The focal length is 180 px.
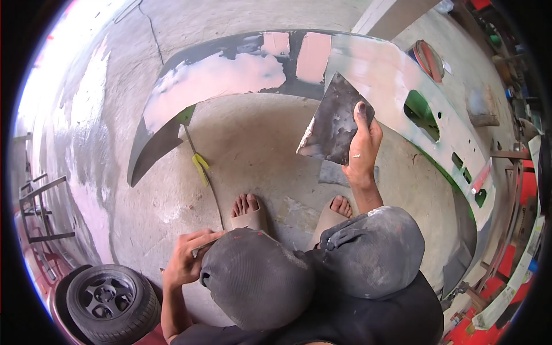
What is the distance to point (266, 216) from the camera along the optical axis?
2.018 ft

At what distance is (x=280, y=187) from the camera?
0.606 metres

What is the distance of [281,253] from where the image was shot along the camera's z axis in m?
0.160

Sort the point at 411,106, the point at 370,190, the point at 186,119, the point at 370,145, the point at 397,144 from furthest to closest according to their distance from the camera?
the point at 397,144 → the point at 186,119 → the point at 411,106 → the point at 370,190 → the point at 370,145

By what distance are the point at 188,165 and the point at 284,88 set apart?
0.463 metres

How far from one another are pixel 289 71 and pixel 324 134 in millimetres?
142

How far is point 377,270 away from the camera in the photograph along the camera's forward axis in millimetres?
150

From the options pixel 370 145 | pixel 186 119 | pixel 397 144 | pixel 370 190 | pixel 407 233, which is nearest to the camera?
pixel 407 233

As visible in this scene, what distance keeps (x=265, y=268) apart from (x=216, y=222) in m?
0.526

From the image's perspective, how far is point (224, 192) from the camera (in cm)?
60.3

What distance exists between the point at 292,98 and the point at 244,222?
443 mm

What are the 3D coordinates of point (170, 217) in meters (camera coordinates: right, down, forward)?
(-0.451, 0.168, 0.607)

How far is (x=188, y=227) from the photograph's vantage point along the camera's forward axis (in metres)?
0.614

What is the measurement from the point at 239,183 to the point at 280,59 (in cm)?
42.8

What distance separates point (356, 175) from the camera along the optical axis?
277 millimetres

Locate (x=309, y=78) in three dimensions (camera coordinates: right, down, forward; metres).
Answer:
(0.053, -0.180, 0.289)

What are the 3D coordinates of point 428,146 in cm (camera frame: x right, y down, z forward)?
(34.8, -6.9, 30.6)

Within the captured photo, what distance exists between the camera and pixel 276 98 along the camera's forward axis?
1.847 feet

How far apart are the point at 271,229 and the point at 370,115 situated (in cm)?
50.0

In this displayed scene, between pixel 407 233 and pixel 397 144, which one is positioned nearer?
pixel 407 233

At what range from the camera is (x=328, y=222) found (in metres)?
0.561

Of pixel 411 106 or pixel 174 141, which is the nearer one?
pixel 411 106
